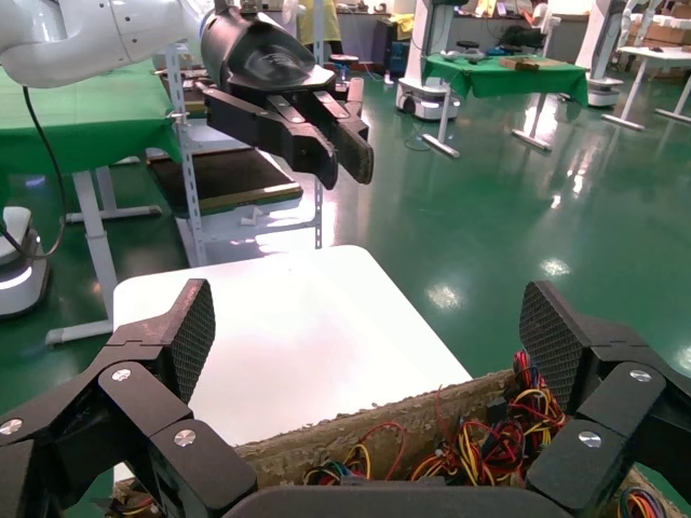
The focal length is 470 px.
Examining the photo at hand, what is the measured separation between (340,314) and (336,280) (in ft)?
0.373

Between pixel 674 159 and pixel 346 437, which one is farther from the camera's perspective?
pixel 674 159

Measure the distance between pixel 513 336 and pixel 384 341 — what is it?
1074 mm

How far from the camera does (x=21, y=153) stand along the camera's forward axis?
1.234m

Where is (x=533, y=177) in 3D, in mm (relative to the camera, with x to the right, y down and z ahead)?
(1193, -517, 3011)

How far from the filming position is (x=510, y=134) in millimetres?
3721

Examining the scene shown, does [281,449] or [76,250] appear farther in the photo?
[76,250]

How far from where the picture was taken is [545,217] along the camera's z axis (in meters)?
2.561

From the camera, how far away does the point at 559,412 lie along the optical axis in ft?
1.308

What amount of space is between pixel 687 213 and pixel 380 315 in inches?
101.02

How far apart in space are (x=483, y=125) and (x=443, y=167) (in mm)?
1028

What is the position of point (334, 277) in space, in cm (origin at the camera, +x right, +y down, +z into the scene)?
(-2.4, 4.0, 99.3)

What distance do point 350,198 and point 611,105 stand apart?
123.74 inches

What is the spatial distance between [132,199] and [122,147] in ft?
4.621

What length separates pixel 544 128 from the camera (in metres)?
3.868

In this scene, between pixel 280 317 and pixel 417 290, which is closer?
pixel 280 317

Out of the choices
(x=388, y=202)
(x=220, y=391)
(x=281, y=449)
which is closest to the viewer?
(x=281, y=449)

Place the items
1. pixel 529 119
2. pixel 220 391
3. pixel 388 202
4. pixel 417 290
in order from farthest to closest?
pixel 529 119
pixel 388 202
pixel 417 290
pixel 220 391

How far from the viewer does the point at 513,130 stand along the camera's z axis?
3787 mm

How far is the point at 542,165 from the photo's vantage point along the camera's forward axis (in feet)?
10.427

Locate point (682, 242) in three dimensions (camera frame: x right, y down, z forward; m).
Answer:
(1.691, -0.084, 2.378)

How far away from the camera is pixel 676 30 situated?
13.248ft

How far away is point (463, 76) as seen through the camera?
9.474 feet
